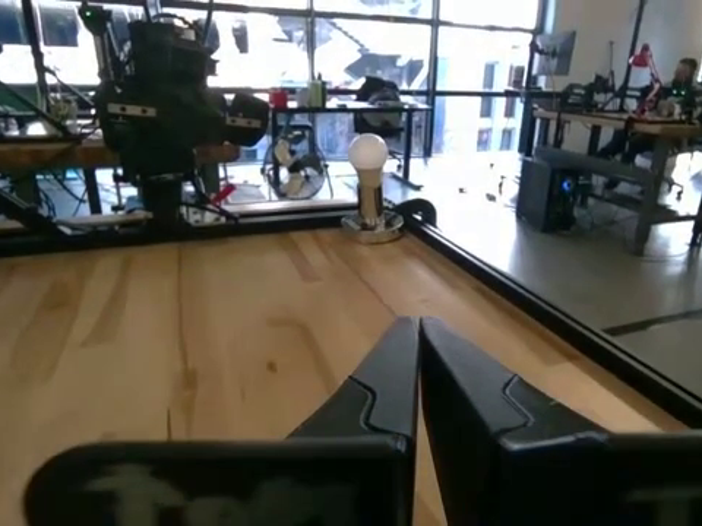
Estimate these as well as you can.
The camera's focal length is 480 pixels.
Which is closer: the point at (x=89, y=434), the point at (x=40, y=373)? Answer in a sentence.
Answer:
The point at (x=89, y=434) is closest.
Find out if the point at (x=54, y=335) is farther than 70cm from the camera
Yes or no?
Answer:
no
Which is more close to camera, the point at (x=674, y=92) or the point at (x=458, y=422)? Answer in a sentence.
Answer:
The point at (x=458, y=422) is closer to the camera.
What distance separates the point at (x=682, y=269) from the camera? A rough figure will do. Tell me briefly.
Answer:
About 276cm from the camera.
Tell me if the point at (x=208, y=65) is beyond 31cm from the camera. Yes or no?
Answer:
yes
